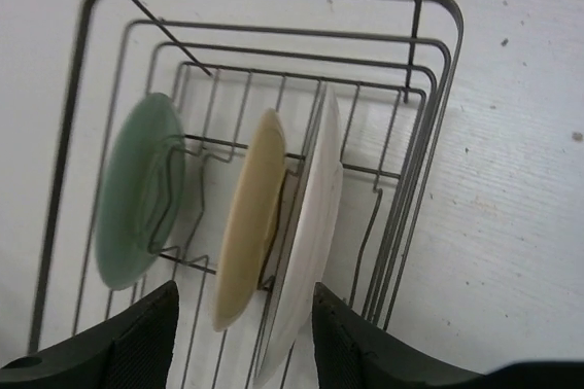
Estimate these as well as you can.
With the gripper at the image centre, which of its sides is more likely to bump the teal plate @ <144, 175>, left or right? left
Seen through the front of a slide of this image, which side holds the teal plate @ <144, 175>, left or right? left
